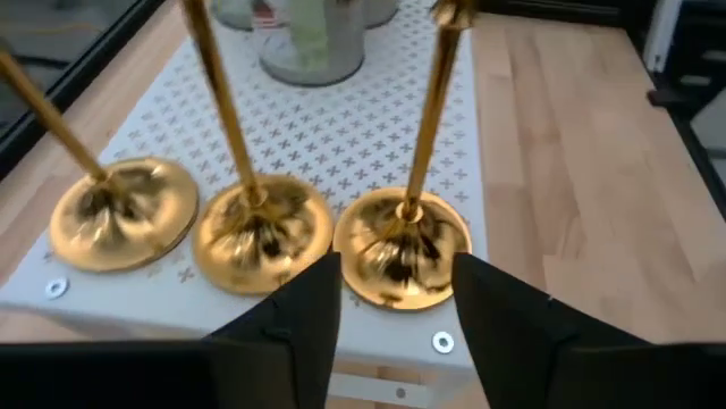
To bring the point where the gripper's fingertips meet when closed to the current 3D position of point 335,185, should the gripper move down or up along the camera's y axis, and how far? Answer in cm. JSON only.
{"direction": "up", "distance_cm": 3.1}

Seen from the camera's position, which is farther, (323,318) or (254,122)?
(254,122)

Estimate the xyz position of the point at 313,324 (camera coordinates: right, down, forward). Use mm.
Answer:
(-10, 23, 73)

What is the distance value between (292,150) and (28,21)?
9.121 ft

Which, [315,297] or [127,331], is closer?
[315,297]

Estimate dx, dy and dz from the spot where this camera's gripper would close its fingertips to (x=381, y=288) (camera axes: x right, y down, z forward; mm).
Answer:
(-3, 16, 51)

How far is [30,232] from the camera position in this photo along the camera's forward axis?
1.074ft

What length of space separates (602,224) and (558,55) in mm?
293

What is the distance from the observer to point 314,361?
0.247 ft

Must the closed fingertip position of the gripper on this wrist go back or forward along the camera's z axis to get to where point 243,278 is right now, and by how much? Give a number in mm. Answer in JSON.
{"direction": "forward", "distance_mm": 52}

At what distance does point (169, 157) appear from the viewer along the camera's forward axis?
0.683ft

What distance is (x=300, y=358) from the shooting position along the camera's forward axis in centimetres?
6.4

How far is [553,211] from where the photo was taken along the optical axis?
0.37m

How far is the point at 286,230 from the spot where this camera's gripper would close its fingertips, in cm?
7.5

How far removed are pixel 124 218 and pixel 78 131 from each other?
0.33 m

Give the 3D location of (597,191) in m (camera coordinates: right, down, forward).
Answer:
(0.245, -0.018, 0.387)

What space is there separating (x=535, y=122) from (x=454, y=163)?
11.32 inches

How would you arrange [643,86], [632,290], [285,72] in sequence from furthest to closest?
[643,86] → [632,290] → [285,72]

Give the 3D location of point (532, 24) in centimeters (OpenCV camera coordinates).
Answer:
(26.1, -28.8, 57.1)

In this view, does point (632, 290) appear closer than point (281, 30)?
No

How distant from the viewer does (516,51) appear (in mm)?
527

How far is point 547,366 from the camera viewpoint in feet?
0.20

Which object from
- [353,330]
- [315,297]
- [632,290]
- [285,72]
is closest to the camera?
[315,297]

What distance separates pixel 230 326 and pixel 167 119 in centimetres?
20.3

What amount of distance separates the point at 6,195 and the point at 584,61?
70.9 cm

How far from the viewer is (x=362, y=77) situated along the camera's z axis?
0.847ft

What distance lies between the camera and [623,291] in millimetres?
324
